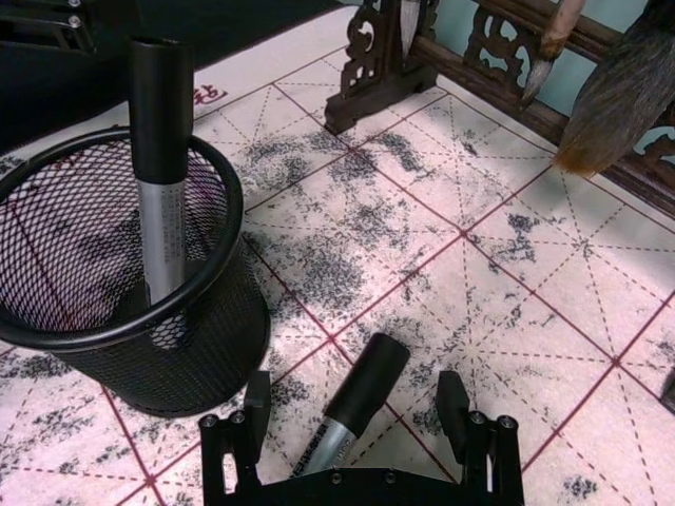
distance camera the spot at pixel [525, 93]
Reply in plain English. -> 0.207 m.
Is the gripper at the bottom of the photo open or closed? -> Open
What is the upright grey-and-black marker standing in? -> A black mesh cup
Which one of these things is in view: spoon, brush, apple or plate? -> Brush
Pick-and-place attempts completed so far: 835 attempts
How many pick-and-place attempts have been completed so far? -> 835 attempts
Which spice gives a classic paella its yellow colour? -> Saffron
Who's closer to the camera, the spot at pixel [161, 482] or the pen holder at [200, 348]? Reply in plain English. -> Should be the pen holder at [200, 348].
